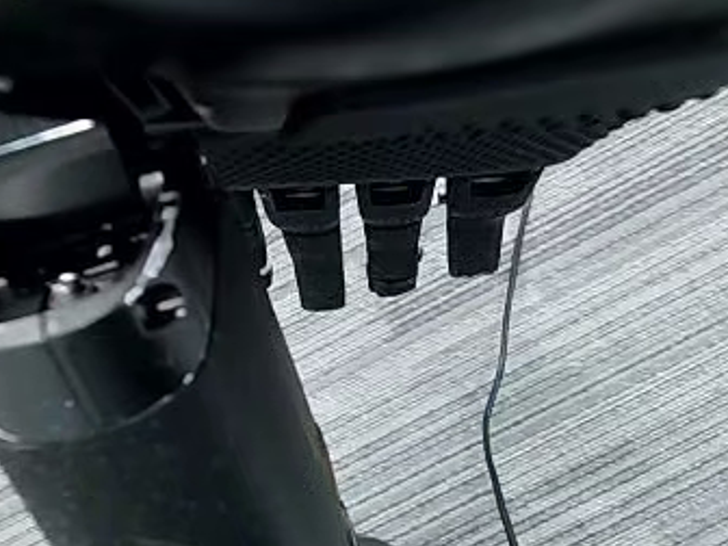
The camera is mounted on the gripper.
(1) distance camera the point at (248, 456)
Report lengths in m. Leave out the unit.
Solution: 0.075
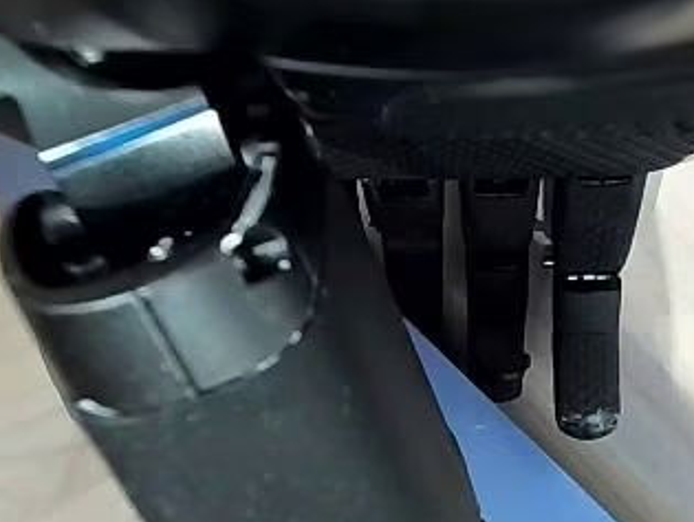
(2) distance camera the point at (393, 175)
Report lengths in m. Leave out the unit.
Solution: 0.068
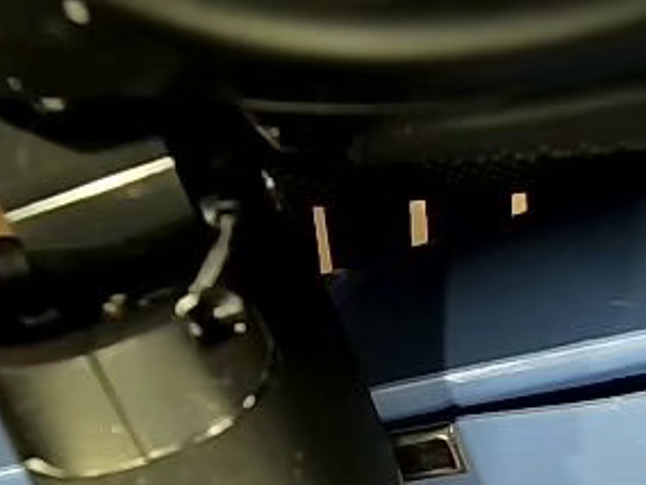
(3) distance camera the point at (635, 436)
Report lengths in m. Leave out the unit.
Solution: 0.089
